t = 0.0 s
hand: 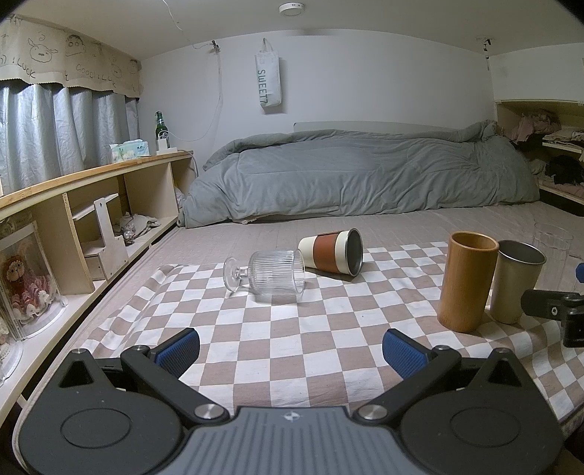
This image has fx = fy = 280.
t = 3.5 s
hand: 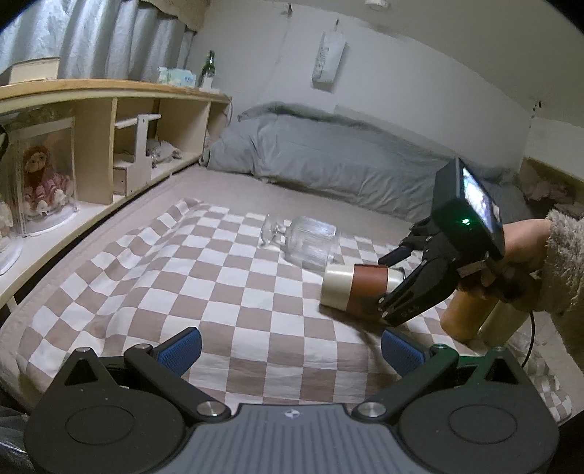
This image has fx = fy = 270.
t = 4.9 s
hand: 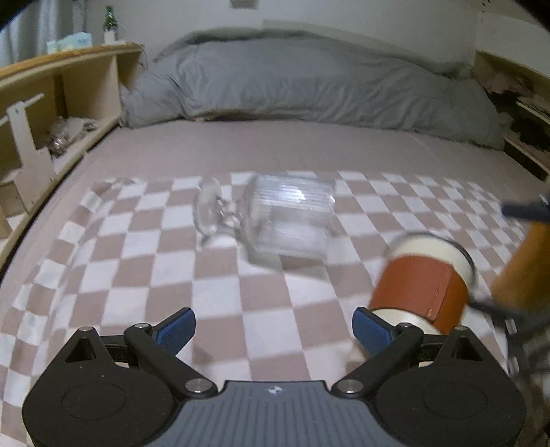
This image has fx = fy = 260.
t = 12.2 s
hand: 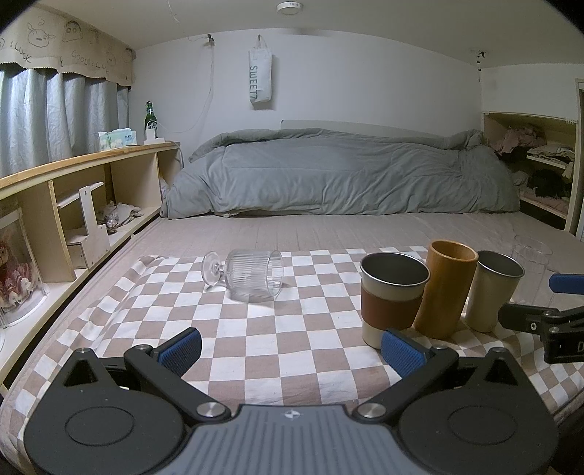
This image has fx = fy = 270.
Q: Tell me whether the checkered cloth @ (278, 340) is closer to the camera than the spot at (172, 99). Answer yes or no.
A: Yes
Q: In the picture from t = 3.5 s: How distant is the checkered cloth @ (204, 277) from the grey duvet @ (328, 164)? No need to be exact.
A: About 881 mm
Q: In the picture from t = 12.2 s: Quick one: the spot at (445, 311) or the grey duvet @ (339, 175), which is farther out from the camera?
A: The grey duvet @ (339, 175)
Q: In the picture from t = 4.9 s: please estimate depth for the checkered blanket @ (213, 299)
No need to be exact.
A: About 203 mm
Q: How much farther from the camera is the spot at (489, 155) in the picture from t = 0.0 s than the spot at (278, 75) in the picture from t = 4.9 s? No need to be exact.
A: 526 mm
